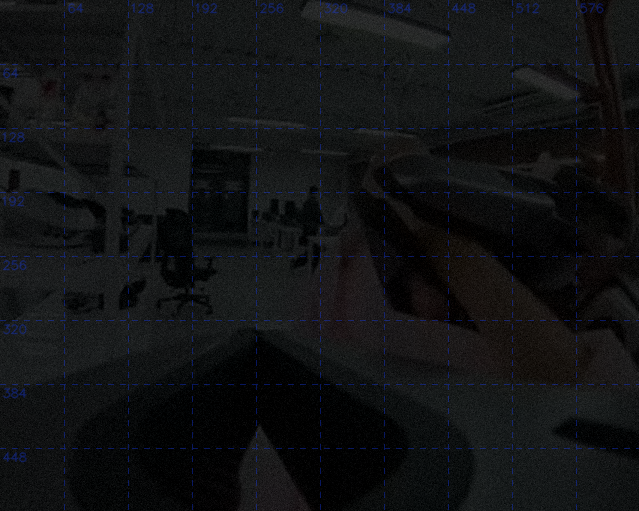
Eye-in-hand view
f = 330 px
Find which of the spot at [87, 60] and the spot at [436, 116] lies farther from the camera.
the spot at [436, 116]

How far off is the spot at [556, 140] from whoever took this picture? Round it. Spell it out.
fifteen feet

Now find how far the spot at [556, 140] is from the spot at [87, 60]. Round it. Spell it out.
nineteen feet

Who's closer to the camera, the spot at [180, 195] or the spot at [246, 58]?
the spot at [246, 58]

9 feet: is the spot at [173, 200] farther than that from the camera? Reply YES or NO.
YES

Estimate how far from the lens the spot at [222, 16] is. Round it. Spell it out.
eight feet

